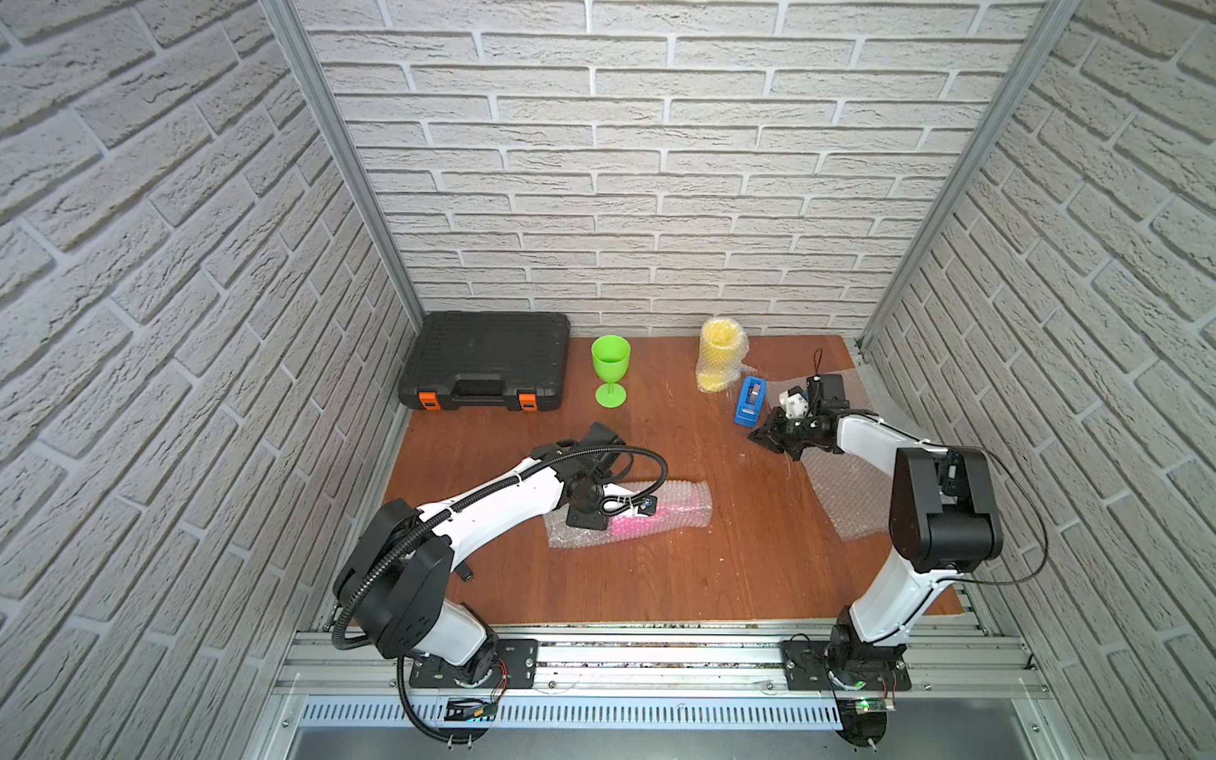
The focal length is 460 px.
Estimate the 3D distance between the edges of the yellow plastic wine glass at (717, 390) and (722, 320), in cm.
17.4
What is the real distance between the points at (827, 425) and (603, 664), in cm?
54.2
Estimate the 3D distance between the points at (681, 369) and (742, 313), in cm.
22.3
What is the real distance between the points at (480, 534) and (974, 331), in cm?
95.1
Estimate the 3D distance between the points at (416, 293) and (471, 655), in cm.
84.3
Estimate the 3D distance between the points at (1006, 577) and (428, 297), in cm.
135.3
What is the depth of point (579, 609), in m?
0.813
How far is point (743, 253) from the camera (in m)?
1.073
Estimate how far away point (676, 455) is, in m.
1.012
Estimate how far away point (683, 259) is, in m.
1.083
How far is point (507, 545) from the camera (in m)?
0.888
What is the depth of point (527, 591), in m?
0.830
